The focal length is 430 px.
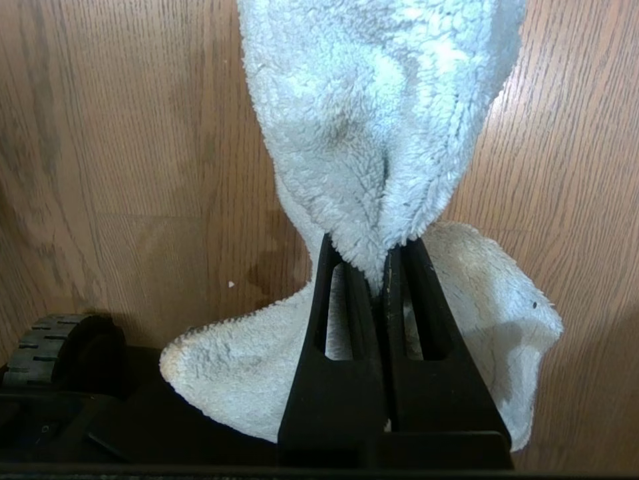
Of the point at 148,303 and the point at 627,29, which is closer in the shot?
the point at 627,29

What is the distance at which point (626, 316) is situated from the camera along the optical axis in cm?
50.0

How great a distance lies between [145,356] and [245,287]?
17.5 cm

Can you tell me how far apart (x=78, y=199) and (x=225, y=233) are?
0.176 metres

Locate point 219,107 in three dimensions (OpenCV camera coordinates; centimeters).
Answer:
(-10.5, -13.8, 45.3)

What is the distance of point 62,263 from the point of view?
1.772ft

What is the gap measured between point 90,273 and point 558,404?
62.9 centimetres

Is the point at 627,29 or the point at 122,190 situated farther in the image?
the point at 122,190

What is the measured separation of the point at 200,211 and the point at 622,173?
1.516 feet

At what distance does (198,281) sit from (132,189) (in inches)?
5.21

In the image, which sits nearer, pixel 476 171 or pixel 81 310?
pixel 476 171

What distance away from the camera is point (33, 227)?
0.527 meters

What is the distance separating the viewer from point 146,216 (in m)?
0.508

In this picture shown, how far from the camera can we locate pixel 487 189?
455 millimetres

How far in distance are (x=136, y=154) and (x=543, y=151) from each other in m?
0.436

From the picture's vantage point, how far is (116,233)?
0.520 meters

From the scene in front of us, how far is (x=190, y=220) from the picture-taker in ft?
1.655

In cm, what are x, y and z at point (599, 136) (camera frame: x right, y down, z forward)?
(28.5, -10.6, 42.7)

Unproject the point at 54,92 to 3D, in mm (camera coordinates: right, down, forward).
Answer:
(-284, -158, 467)

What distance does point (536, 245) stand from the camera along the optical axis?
476 millimetres

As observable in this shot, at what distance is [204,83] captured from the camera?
44.6 centimetres
